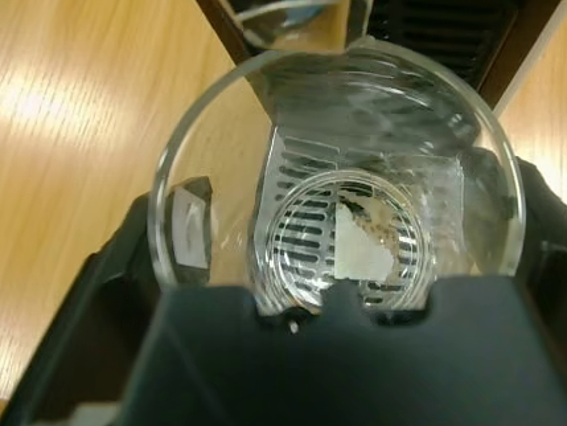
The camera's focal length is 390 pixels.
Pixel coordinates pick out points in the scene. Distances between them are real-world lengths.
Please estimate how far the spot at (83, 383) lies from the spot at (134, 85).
7.4 in
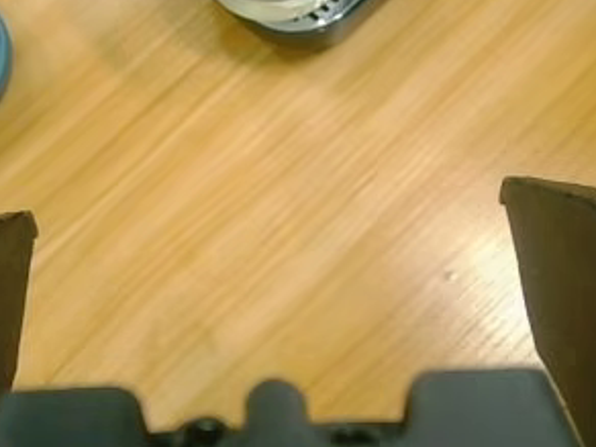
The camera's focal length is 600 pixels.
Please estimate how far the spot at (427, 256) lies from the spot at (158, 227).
4.6 in
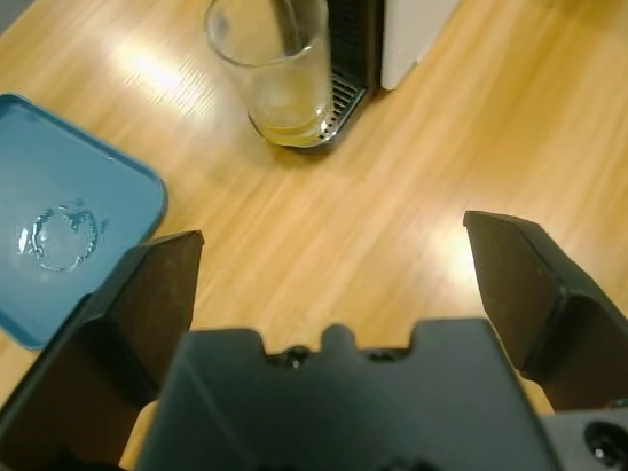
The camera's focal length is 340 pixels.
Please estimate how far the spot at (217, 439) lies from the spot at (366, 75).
10.9 in
